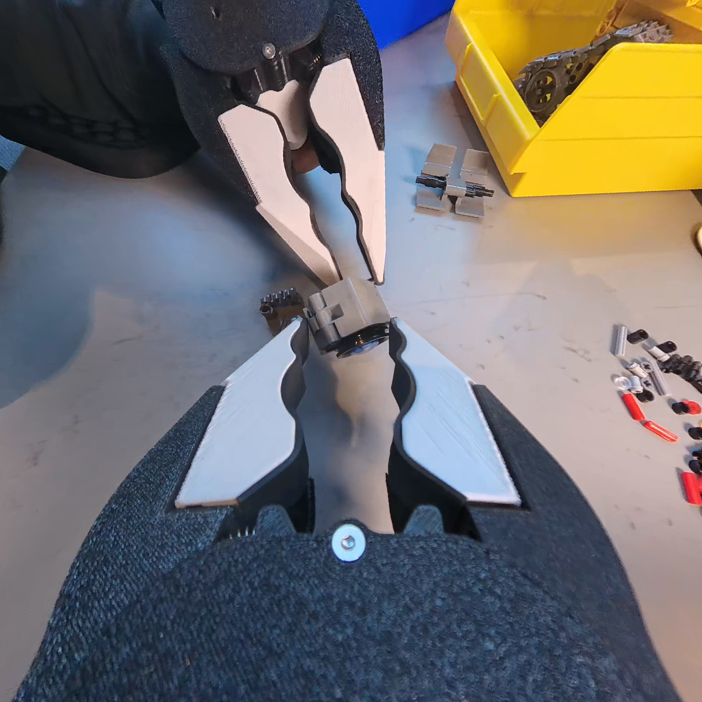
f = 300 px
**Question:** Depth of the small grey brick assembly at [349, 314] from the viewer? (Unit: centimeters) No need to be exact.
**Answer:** 13 cm

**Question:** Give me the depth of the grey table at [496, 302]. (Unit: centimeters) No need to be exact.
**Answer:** 21 cm

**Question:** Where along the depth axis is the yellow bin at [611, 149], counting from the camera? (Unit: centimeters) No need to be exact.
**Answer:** 22 cm

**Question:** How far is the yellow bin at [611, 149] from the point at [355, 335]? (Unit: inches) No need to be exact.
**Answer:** 10 in

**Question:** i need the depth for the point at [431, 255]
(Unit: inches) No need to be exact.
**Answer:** 9 in

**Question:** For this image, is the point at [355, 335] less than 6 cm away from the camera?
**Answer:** no

